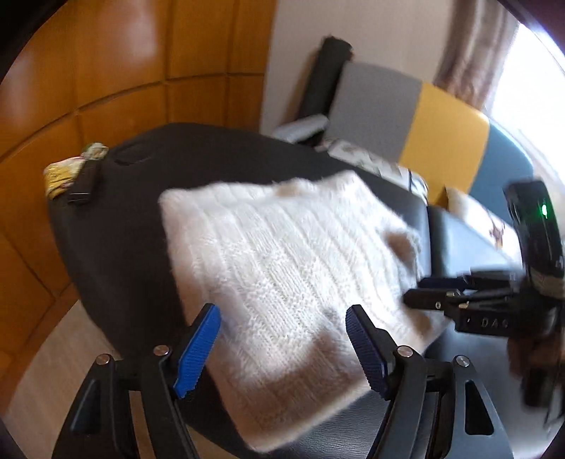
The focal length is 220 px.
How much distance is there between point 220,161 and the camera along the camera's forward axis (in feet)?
1.38

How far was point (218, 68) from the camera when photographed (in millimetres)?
707

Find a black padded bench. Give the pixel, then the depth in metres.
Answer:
(117, 219), 0.266 metres

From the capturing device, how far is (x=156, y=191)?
325mm

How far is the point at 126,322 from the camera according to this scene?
172mm

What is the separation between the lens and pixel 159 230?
0.860ft

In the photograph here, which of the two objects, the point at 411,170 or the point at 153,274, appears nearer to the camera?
the point at 153,274

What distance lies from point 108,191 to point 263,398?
431 mm

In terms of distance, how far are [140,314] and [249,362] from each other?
0.14m

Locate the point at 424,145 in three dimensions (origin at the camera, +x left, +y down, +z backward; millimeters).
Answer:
(-649, -462, -751)

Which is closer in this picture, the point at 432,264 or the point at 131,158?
the point at 432,264

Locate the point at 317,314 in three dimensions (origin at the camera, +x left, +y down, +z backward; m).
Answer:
(-0.024, 0.045, -0.141)

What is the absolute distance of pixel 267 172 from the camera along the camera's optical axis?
1.329 ft

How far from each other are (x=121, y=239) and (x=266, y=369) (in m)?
0.26

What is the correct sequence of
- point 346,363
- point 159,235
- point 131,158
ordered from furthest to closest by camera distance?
point 131,158
point 159,235
point 346,363

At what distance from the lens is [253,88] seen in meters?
1.00

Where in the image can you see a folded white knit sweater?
(283, 268)

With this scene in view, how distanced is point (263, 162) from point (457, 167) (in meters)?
0.92

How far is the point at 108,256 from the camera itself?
8.61 inches
